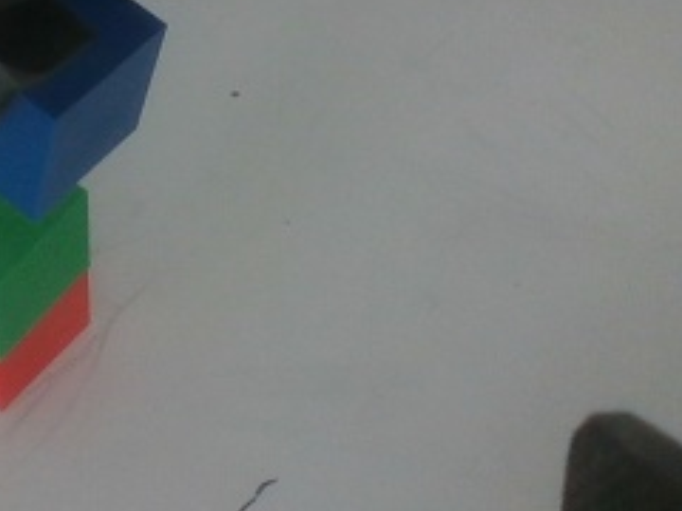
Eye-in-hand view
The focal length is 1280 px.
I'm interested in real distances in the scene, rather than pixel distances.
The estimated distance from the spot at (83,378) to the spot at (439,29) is 237 mm.
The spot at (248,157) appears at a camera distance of 559 mm.
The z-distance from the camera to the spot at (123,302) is 517 mm.
